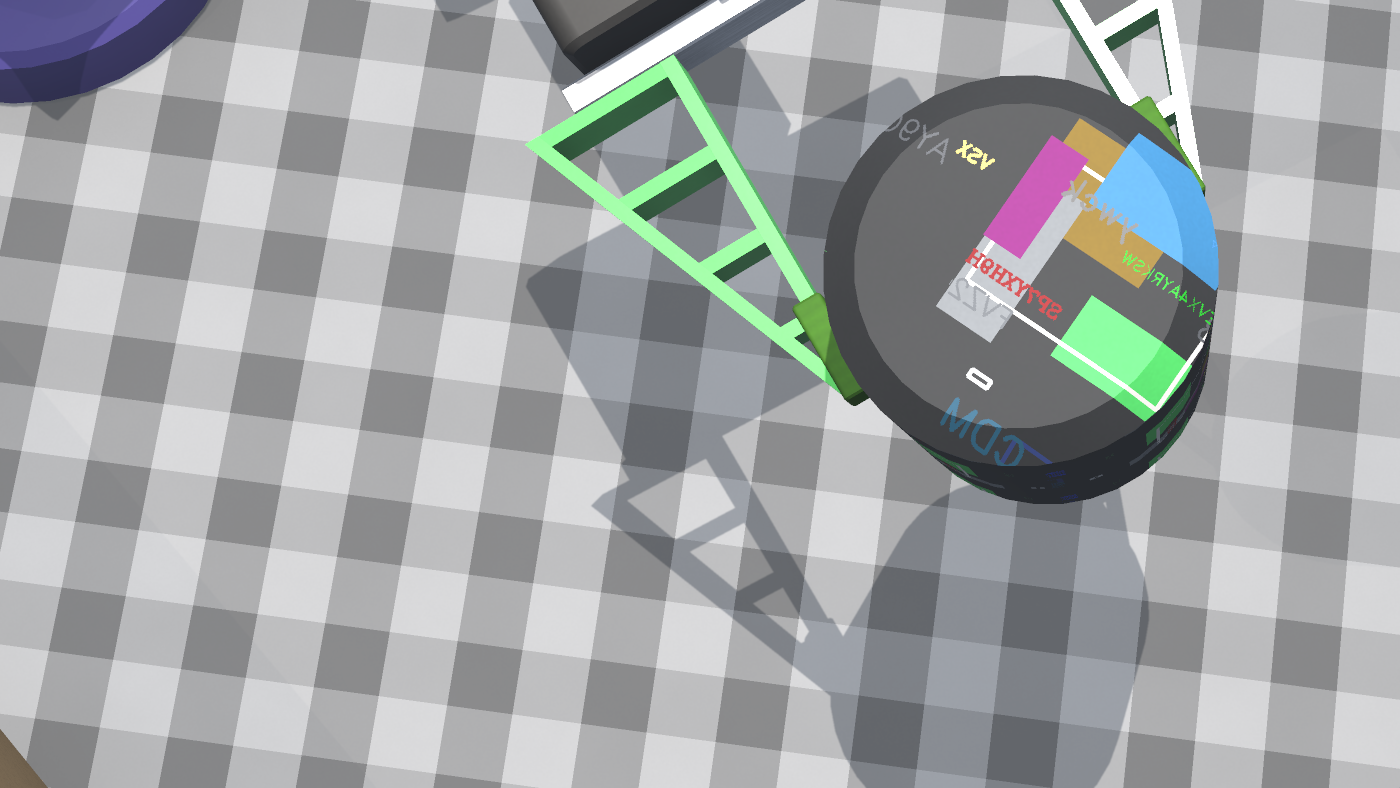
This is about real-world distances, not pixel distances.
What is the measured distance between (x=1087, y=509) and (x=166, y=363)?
11.23 inches

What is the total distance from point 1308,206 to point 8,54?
404mm

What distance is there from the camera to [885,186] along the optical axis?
520 mm

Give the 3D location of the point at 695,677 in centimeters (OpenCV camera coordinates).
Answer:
(-0.1, 8.4, 90.8)

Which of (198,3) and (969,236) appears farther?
(198,3)

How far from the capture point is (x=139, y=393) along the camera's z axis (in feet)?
3.07

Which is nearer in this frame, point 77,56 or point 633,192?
point 633,192

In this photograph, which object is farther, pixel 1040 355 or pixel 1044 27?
pixel 1044 27

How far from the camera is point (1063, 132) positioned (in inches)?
20.31

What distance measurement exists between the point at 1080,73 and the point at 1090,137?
45.5 cm

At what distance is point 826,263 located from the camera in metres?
0.53

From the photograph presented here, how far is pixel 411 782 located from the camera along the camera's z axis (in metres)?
0.90

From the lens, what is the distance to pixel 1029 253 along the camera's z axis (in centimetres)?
51.5

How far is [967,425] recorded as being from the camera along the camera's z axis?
1.689 feet

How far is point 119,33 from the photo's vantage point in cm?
93.5

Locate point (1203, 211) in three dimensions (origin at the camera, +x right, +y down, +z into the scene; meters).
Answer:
(0.085, -0.031, 0.516)

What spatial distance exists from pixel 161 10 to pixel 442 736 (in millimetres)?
241
